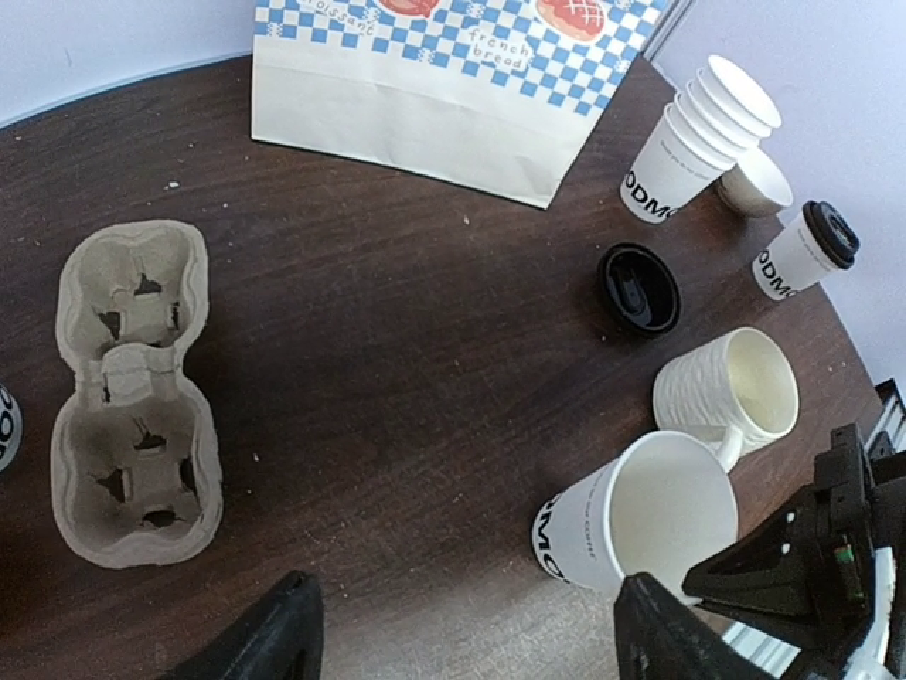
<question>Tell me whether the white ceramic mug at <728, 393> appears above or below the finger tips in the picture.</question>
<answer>Above.</answer>
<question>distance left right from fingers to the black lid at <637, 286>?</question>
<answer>Right by 6.0 inches.</answer>
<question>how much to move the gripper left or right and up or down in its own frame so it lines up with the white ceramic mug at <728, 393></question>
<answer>Right by 7.1 inches and down by 2.4 inches.</answer>
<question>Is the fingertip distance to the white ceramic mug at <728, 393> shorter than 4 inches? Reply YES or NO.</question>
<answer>NO.</answer>
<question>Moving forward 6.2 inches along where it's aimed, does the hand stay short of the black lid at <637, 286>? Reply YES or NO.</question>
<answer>YES.</answer>
